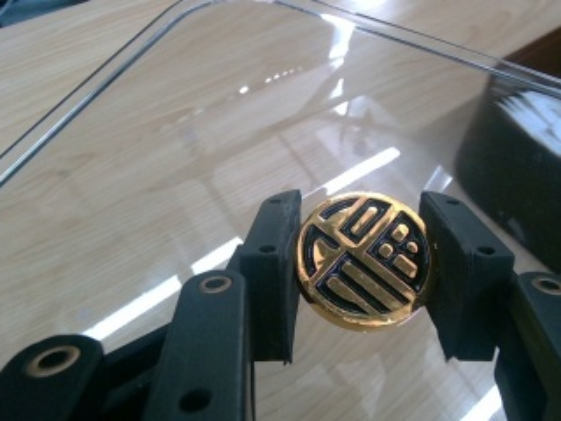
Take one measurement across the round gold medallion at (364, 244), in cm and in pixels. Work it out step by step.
Actual size ~ 3.5 cm
Opposite edges: (364, 193), (364, 330)
Size in pixels = 330 - 193 = 137 px
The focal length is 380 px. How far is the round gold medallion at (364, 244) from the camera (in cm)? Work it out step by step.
Depth = focal length * actual size / size in pixels = 380 * 3.5 / 137 = 9.7 cm
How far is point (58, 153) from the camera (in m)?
0.254
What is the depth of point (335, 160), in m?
0.250
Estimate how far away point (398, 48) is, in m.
0.319
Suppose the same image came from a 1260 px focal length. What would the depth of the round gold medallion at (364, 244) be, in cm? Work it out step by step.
Depth = focal length * actual size / size in pixels = 1260 * 3.5 / 137 = 32.2 cm
